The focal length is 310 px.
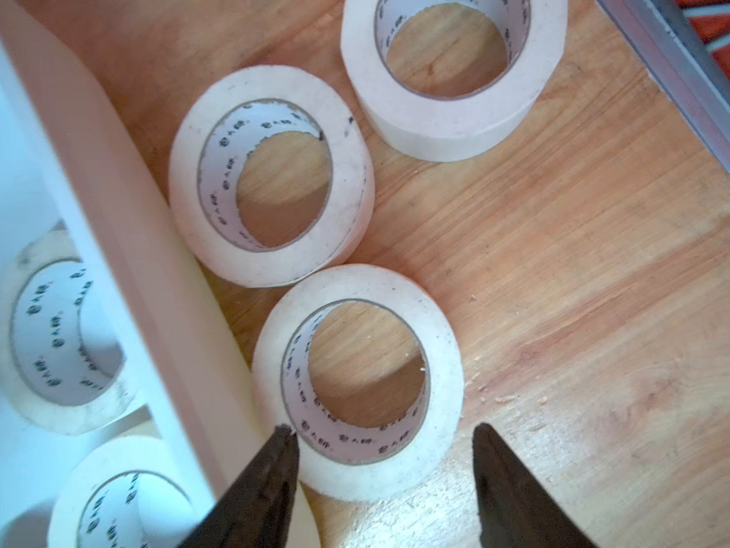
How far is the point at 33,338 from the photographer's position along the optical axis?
212mm

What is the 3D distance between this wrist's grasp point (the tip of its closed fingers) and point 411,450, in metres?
0.074

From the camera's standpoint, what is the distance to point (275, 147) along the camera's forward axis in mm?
212

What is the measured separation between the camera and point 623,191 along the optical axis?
0.172 m

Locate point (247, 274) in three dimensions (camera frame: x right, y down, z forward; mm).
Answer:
(-64, 0, 175)

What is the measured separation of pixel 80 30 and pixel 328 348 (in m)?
0.289

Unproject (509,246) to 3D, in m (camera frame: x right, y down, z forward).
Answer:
(0.089, -0.016, 0.183)

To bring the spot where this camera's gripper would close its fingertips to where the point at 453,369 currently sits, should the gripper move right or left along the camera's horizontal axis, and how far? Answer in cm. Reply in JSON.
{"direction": "right", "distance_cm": 3.9}

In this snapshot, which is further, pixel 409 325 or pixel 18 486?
pixel 18 486

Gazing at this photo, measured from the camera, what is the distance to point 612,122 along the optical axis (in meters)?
0.174

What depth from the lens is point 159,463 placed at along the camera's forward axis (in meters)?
0.178

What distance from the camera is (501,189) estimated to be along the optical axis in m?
0.184

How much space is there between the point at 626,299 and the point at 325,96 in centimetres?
20.5

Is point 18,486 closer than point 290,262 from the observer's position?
No

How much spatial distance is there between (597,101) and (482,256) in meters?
0.111

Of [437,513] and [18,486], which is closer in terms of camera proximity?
[437,513]

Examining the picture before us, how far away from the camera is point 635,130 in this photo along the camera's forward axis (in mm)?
171

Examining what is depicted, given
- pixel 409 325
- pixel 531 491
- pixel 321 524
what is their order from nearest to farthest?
pixel 531 491, pixel 409 325, pixel 321 524

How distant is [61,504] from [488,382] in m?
0.256

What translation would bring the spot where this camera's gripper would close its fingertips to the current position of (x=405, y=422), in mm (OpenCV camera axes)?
(17, 32, 84)

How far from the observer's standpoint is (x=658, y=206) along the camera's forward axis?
0.169 m

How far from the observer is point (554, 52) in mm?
149

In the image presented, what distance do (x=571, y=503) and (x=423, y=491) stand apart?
0.087 metres

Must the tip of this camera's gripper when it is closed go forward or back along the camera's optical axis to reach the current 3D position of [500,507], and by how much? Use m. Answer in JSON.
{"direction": "back", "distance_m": 0.022}

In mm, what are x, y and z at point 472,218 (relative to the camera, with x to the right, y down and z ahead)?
(67, -32, 187)

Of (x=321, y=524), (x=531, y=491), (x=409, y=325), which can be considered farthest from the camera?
(x=321, y=524)

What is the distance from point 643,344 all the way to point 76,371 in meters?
0.362
